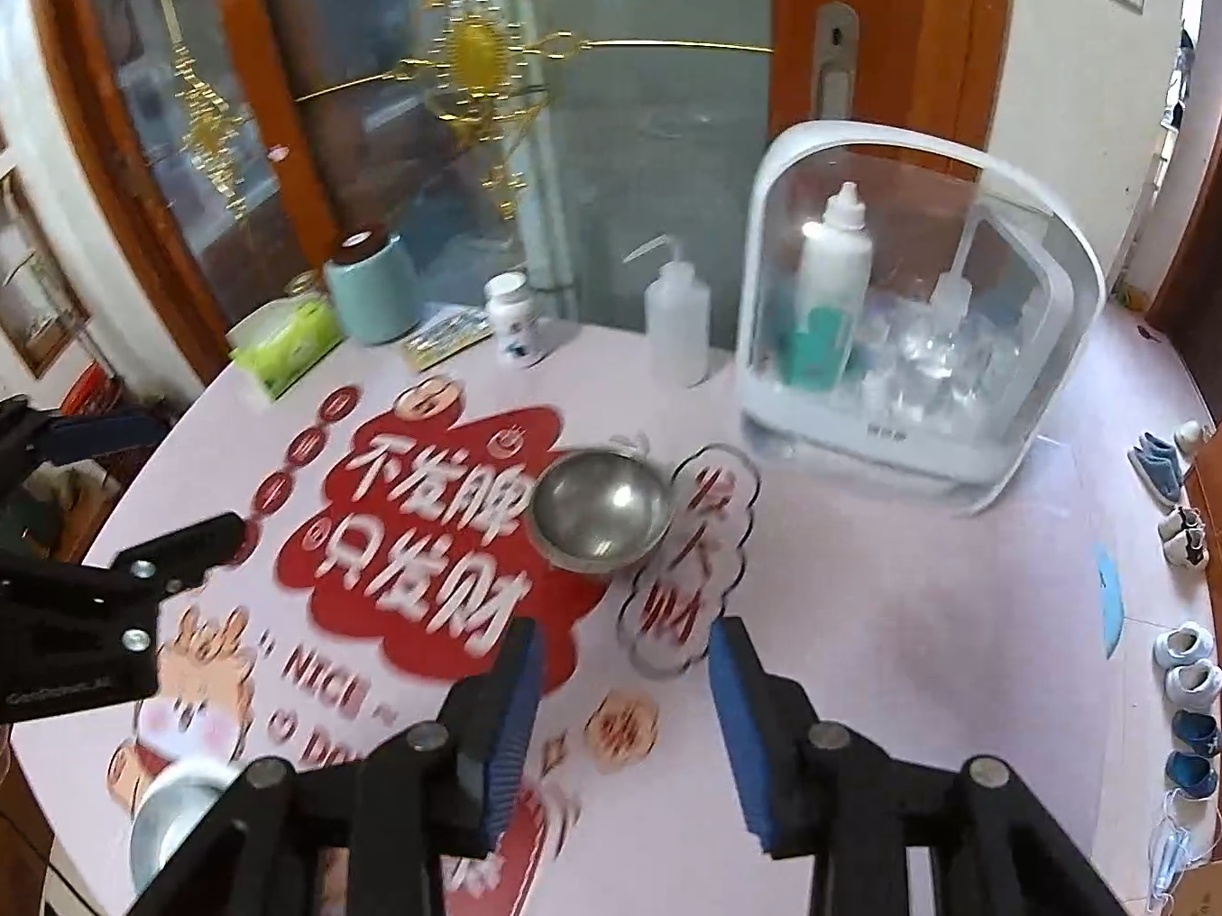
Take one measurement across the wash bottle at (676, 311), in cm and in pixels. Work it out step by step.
Actual span ≈ 6.6 cm
Endpoints: (644, 318), (711, 304)
Apparent span = sqrt((711 - 644)^2 + (318 - 304)^2) = 68 px
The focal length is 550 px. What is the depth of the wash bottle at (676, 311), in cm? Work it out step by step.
Depth = focal length * actual span / apparent span = 550 * 6.6 / 68 = 53.4 cm
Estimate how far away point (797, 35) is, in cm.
32.4
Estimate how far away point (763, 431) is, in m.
0.468
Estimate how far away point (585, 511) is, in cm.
44.1
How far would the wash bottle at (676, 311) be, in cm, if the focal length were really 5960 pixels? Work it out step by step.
Depth = focal length * actual span / apparent span = 5960 * 6.6 / 68 = 578.5 cm
